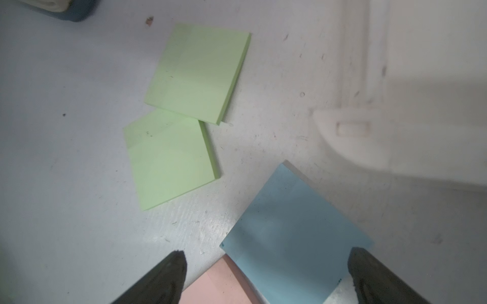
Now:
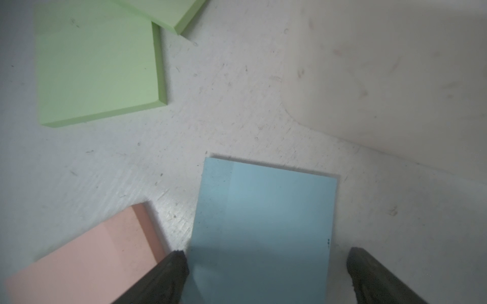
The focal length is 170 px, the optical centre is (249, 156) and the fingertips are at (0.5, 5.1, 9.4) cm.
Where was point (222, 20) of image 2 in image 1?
[247, 100]
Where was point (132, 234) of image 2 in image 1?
[227, 279]
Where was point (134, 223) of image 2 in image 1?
[227, 271]
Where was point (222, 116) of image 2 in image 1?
[262, 178]
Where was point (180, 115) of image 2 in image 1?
[231, 184]
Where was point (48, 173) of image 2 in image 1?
[151, 242]
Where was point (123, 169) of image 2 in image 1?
[199, 232]
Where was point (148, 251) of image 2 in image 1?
[241, 291]
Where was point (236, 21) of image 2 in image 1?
[258, 97]
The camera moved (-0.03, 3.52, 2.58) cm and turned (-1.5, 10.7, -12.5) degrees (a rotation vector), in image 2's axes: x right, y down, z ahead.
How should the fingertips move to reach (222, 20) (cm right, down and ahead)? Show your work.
In image 1: (247, 100)
Lens distortion: small
With the camera's turn undone = (247, 100) rotated by (1.5, -10.7, 12.5) degrees = (228, 92)
Parallax in y = 92 - 20 = 72 px
Pixels from centre = 92 - 156 = -64 px
Depth = (focal length * move down - pixels from centre * move ahead) / parallax = (170 * 3.52 - (-64) * 2.58) / 72 = (598.4 - (-165.12)) / 72 = 763.52 / 72 = 10.6 cm
Right of the camera ~ -1.7 cm
Down from the camera ~ -7.9 cm
Offset = (right, down, depth) - fingertips = (-1.7, -7.9, 10.6) - (0.5, 5.1, 9.4) = (-2.2, -13.0, 1.2) cm
Between the fingers? no
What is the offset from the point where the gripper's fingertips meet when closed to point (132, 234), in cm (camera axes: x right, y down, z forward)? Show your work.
In image 1: (227, 279)
Lens distortion: small, but non-square pixels can throw off triangulation
Depth by eye ~ 9.7 cm
Right of the camera ~ -6.7 cm
Down from the camera ~ 4.2 cm
Offset = (right, down, depth) - fingertips = (-6.7, 4.2, 9.7) - (0.5, 5.1, 9.4) = (-7.2, -0.9, 0.3) cm
Between the fingers? no
